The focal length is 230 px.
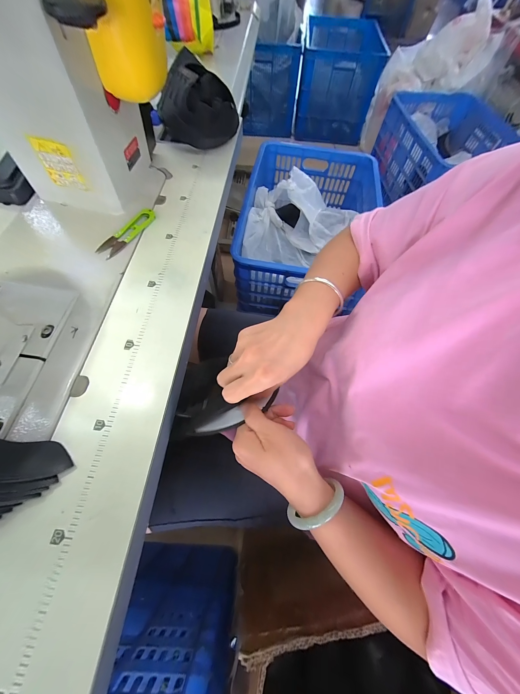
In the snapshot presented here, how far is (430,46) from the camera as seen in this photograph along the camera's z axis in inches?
37.89

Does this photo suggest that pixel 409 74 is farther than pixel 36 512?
Yes

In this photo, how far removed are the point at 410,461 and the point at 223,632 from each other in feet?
1.733

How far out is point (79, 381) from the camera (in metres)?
0.276

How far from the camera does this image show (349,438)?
226 millimetres

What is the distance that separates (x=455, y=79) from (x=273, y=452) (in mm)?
1657

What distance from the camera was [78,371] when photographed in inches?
11.09

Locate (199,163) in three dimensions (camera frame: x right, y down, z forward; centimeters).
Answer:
(-12.3, -37.4, 47.2)

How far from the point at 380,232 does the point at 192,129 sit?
427mm

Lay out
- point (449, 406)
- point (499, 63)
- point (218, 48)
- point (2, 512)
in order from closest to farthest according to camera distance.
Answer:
point (449, 406) → point (2, 512) → point (218, 48) → point (499, 63)

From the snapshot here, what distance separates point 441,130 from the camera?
1.143 m

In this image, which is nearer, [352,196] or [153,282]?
[153,282]

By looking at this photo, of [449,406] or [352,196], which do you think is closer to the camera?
[449,406]

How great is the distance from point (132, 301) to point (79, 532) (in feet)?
0.856

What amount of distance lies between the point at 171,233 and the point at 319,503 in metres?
0.428

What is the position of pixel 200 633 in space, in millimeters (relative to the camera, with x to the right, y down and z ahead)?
(-110, 533, 431)

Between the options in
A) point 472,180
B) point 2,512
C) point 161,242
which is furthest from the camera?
point 161,242

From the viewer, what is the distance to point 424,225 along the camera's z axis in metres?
0.223

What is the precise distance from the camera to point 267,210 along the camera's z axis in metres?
0.756

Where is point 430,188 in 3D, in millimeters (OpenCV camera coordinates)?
(170, -158, 232)

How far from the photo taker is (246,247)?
66.7cm

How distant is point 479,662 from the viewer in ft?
0.567

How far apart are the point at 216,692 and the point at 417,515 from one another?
17.85 inches
